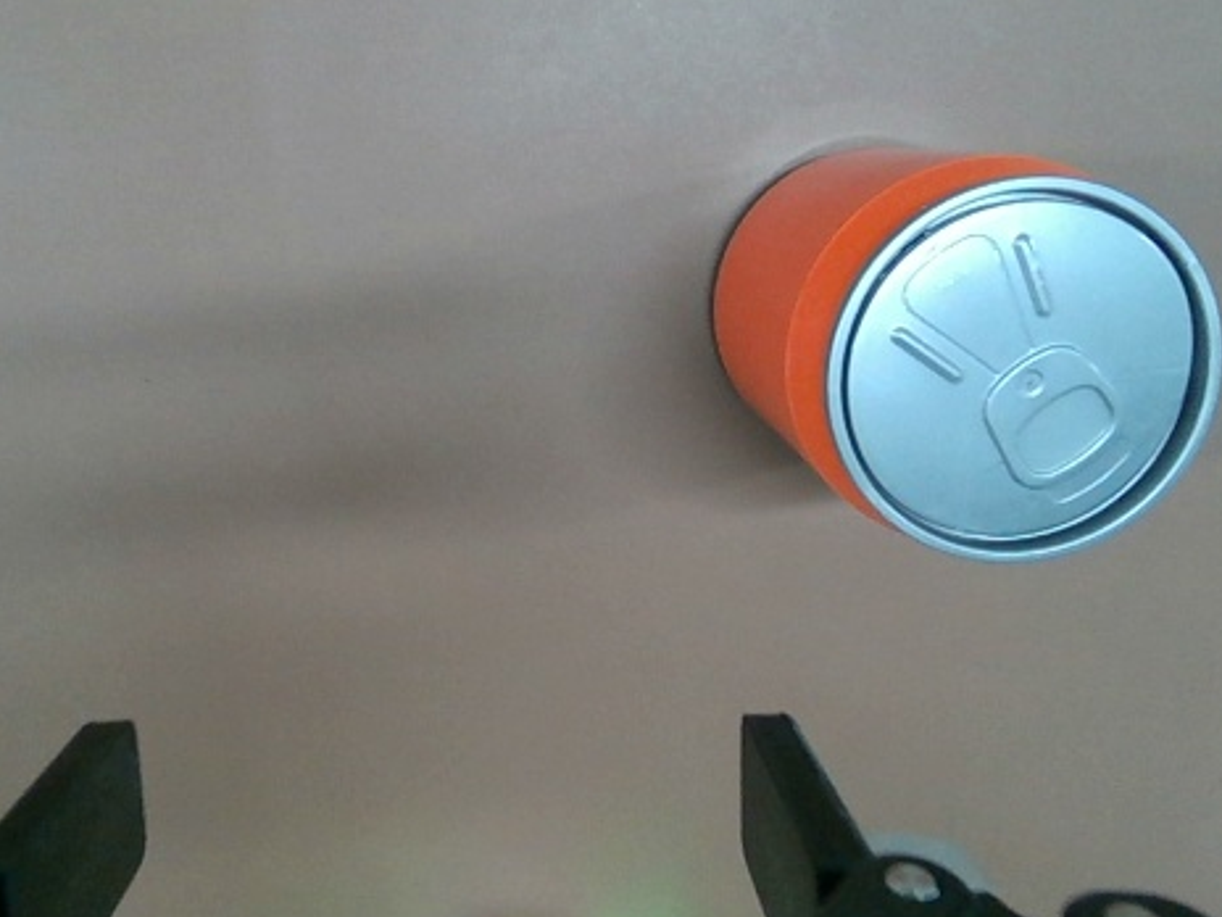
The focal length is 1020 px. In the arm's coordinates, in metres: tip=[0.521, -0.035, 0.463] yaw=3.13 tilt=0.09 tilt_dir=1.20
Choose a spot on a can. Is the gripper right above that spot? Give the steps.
Can: pixel (973, 357)
Spot straight below the gripper: (508, 304)
Gap right in the picture ≈ 0.197 m
Gap up in the picture ≈ 0.006 m (measured parallel to the ground, though from here the point appears below the landing spot)
Picture right, in the arm's axes = (cos(yaw), sin(yaw)) = (cos(3.13), sin(3.13)) = (-1.000, 0.012)
Picture up, in the arm's axes = (-sin(yaw), cos(yaw)) = (-0.012, -1.000)
Move = gap right × picture right + gap up × picture up = 0.197 × (-1.000, 0.012) + 0.006 × (-0.012, -1.000) = (-0.197, -0.004) m
New position = tip + move = (0.521, -0.035) + (-0.197, -0.004) = (0.324, -0.039) m
Length of the move = √((-0.197)² + (-0.004)²) = 0.197 m
Lined up (within 0.02 m)? 0.197 ≥ 0.02, so no
